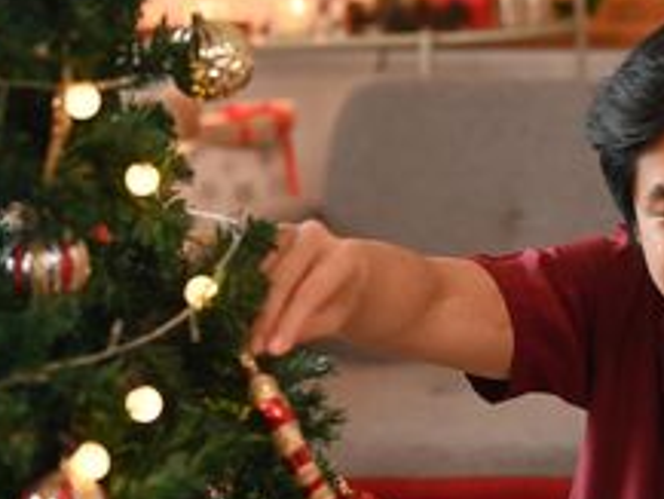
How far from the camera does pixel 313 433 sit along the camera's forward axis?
166 centimetres

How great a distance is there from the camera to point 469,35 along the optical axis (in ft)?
15.1

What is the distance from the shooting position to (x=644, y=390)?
2113 mm

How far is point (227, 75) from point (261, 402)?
21 centimetres

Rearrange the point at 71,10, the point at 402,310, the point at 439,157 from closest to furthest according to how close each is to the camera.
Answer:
the point at 71,10 → the point at 402,310 → the point at 439,157

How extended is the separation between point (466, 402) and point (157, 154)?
227cm

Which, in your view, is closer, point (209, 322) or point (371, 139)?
point (209, 322)

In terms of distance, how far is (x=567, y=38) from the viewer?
490cm

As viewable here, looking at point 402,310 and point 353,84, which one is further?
point 353,84

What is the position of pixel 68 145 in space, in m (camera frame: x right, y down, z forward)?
(-0.15, -0.06, 1.50)

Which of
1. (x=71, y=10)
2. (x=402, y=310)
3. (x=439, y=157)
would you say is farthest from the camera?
(x=439, y=157)

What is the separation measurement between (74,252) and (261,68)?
137 inches

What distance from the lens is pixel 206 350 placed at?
161cm

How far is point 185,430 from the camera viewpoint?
1.54 meters

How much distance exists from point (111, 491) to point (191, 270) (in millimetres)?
167

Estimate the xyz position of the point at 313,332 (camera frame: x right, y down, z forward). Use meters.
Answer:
(-0.01, 0.06, 1.75)

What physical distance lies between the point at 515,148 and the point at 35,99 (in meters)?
2.69

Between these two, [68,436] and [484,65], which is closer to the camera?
[68,436]

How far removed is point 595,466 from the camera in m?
2.13

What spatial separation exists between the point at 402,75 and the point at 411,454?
1.13m

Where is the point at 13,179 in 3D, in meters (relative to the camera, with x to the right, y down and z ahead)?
(-0.18, -0.04, 1.49)

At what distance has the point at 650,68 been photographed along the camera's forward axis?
2054mm

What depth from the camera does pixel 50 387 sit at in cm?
148
